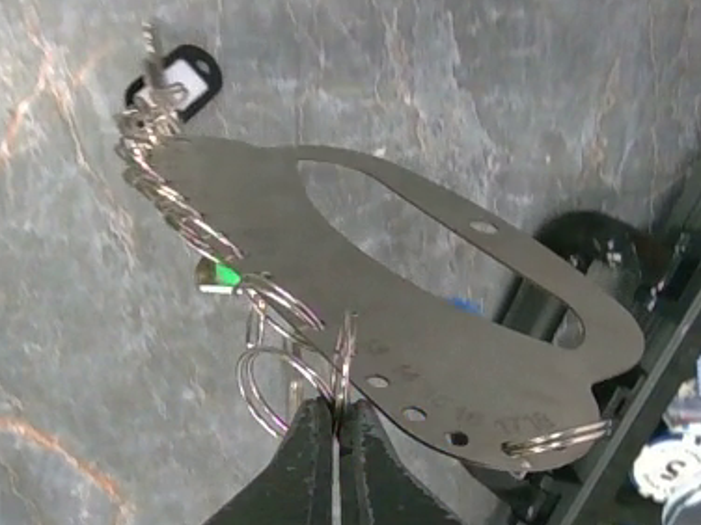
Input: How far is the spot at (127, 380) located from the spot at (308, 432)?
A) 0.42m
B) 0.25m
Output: B)
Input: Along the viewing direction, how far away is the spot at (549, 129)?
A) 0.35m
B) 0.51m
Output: A)
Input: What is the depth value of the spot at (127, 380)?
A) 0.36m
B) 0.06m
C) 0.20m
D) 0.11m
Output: A)
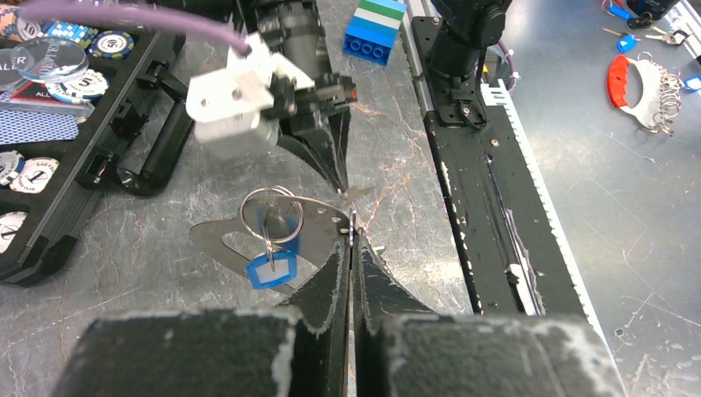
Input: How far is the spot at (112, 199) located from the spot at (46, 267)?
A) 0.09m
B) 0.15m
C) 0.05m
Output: A)
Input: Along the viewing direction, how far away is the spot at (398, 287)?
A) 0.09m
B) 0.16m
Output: A)
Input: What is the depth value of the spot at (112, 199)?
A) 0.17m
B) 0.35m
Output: B)
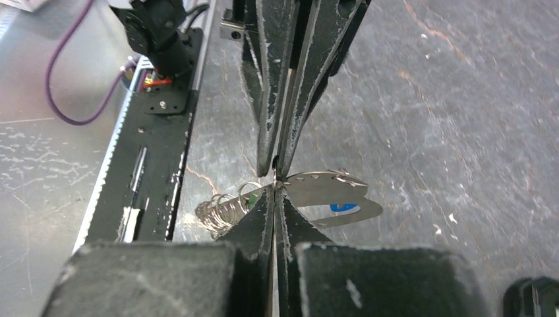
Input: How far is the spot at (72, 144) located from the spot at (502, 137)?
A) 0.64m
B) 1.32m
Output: A)
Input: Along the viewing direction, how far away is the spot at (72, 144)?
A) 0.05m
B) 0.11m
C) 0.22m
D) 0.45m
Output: D)
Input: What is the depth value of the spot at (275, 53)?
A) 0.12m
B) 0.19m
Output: A)
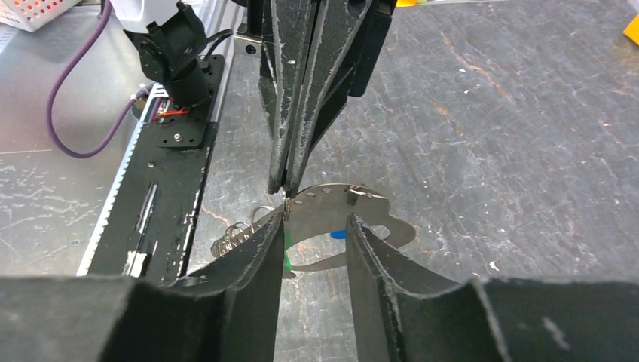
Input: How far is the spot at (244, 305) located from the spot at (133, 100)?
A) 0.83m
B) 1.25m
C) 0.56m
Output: C)
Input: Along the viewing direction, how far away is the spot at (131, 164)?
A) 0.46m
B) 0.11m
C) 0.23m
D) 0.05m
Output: A)
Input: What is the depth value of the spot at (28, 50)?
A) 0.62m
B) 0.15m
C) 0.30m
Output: A)
